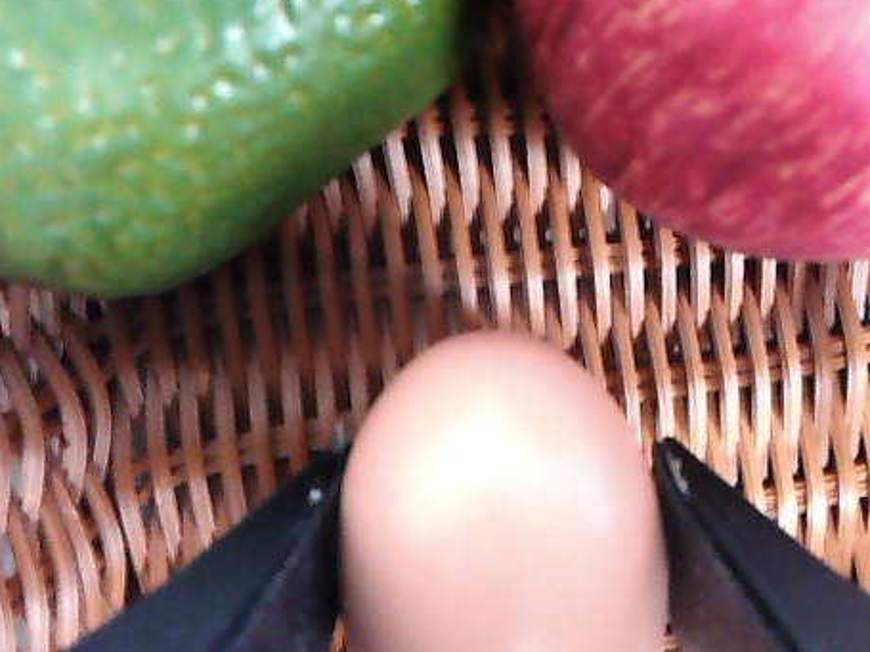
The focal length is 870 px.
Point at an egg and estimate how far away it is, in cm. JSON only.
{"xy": [505, 568], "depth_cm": 9.7}
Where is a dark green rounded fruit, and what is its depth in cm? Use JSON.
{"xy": [155, 14], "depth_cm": 7.8}
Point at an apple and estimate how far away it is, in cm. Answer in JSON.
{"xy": [805, 18], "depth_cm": 6.7}
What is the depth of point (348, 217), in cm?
13.2
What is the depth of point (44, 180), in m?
0.08
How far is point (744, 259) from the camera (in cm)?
13.9
